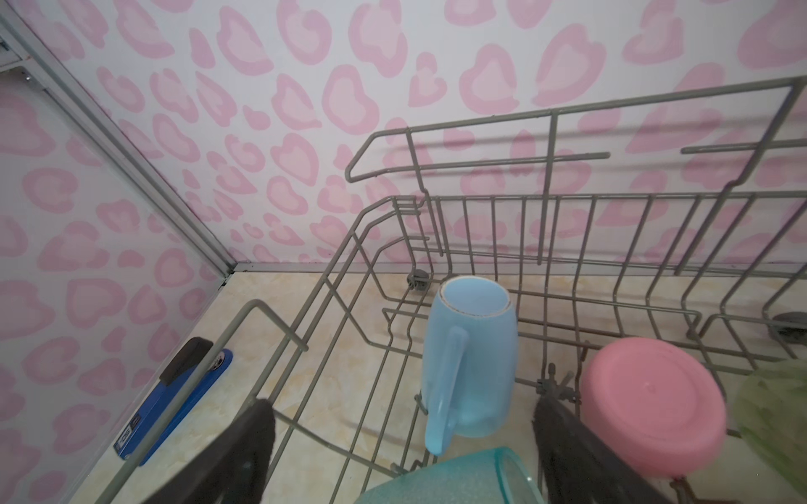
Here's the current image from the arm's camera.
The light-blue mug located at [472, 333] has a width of 7.1 cm.
